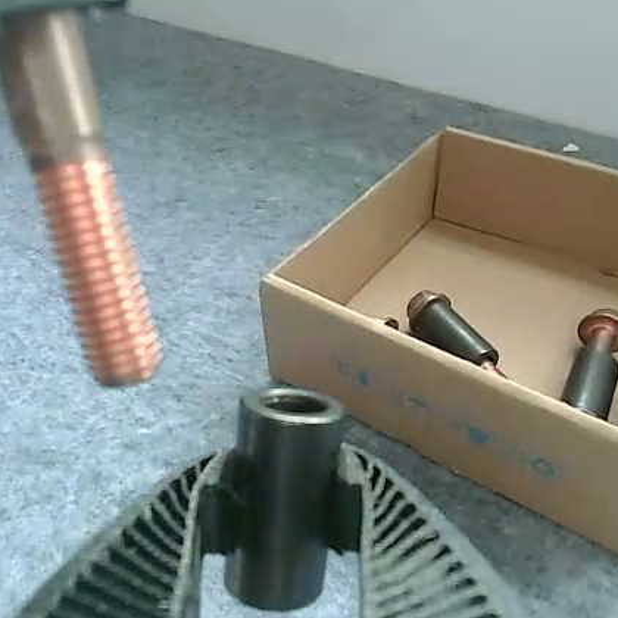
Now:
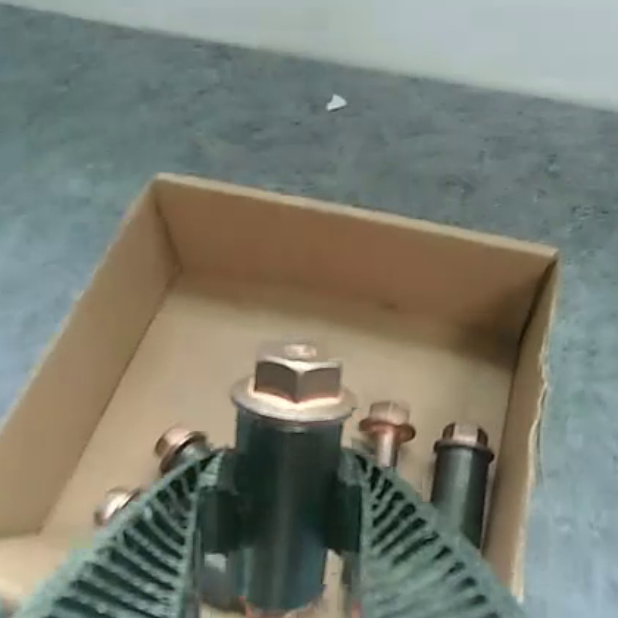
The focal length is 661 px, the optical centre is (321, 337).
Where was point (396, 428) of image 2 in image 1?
[615, 328]
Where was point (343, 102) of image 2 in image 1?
[576, 148]
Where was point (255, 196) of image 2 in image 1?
[525, 149]
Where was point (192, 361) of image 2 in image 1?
[435, 272]
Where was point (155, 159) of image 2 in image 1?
hidden
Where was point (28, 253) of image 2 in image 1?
[314, 191]
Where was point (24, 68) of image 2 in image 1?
[323, 93]
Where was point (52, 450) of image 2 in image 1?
[334, 282]
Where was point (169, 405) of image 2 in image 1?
[415, 293]
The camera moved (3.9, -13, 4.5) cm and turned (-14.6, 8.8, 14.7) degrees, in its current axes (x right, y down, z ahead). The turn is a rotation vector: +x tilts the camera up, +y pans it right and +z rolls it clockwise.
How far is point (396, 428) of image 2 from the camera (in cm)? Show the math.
Match in image 1: (615, 328)
Lens distortion: small
Without the rotation = (615, 328) rotated by (14.6, -8.8, -14.7) degrees = (479, 99)
Parallax in y = 99 - 428 = -329 px
Pixels from centre = 99 - 337 = -238 px
Depth = (focal length * move down - pixels from centre * move ahead) / parallax = (661 * (-13) - (-238) * 4.5) / (-329) = (-8593 - (-1071)) / (-329) = -7522 / (-329) = 22.9 cm
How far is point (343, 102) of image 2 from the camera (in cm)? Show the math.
Match in image 1: (576, 148)
Lens distortion: small
Without the rotation = (576, 148) rotated by (14.6, -8.8, -14.7) degrees = (407, -92)
Parallax in y = -92 - 102 = -194 px
Pixels from centre = -92 - 337 = -429 px
Depth = (focal length * move down - pixels from centre * move ahead) / parallax = (661 * (-13) - (-429) * 4.5) / (-194) = (-8593 - (-1930.5)) / (-194) = -6662.5 / (-194) = 34.3 cm
